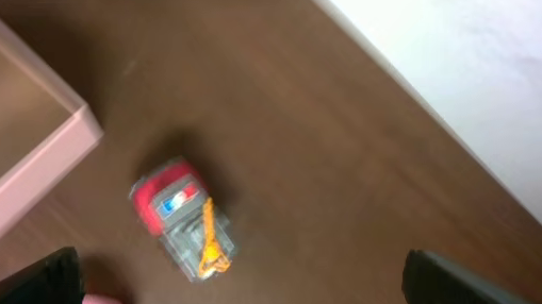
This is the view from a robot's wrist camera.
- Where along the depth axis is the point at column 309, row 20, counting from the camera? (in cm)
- Looking through the camera, the point at column 309, row 20 is about 43.5cm away.
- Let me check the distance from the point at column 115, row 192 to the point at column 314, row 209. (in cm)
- The segment joining the point at column 115, row 192 and the point at column 314, row 209 has a length of 21.4cm.
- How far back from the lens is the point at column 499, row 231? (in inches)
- Looking through the camera, the point at column 499, row 231 is about 19.6in away.
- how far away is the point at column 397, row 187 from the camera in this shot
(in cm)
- Looking through the camera, the point at column 397, row 187 is about 44.6cm away.
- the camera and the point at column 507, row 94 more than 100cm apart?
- no
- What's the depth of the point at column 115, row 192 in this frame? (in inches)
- The point at column 115, row 192 lies at roughly 12.8in from the camera.
